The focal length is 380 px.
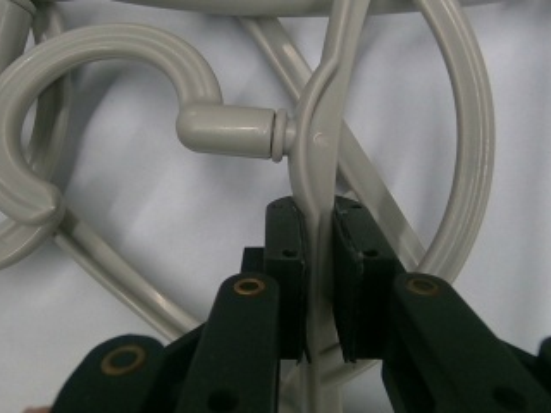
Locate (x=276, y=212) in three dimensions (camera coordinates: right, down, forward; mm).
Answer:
(0, 1, 89)

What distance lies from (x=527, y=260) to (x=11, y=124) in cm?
16.0

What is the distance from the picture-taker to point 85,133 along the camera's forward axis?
0.122 meters

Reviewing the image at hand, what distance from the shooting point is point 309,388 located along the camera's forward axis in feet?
0.286

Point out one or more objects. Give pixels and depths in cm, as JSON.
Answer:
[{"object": "hook", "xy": [99, 42], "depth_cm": 10.5}]

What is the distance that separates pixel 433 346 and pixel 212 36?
11.3 centimetres

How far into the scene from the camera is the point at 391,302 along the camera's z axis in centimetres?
7.0

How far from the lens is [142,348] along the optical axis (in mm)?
60

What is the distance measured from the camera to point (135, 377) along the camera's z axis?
54mm

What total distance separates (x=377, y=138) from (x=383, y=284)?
0.065 m

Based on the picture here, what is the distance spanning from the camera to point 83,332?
0.119 m

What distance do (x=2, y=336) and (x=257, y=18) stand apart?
130 millimetres

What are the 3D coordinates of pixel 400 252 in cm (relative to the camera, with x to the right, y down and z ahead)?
(3.4, 1.2, 10.2)

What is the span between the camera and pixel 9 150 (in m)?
0.095

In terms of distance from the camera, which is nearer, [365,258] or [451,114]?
[365,258]

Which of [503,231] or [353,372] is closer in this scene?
[353,372]

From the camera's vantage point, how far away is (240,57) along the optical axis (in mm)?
125

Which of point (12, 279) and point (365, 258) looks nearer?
point (365, 258)
